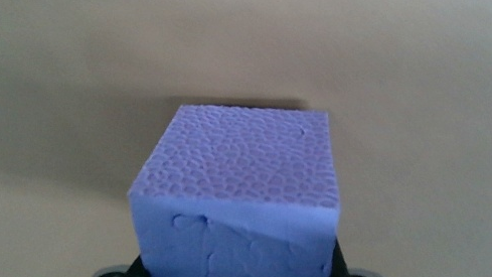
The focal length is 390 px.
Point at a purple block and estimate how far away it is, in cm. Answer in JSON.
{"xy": [234, 196], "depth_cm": 10.7}
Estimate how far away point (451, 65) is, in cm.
15.7
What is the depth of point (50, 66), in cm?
15.5
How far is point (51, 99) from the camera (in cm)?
16.3
